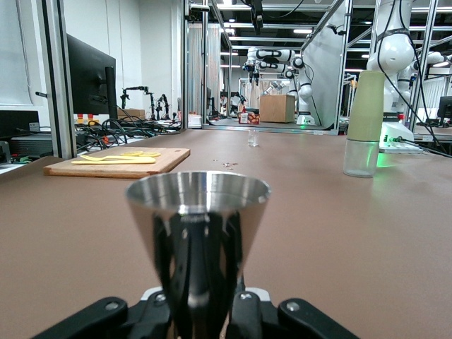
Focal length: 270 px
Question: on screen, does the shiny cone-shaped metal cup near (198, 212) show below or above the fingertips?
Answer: above

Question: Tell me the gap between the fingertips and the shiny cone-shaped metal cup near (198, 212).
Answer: 10.6 cm

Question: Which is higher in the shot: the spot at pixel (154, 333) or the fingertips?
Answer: the fingertips

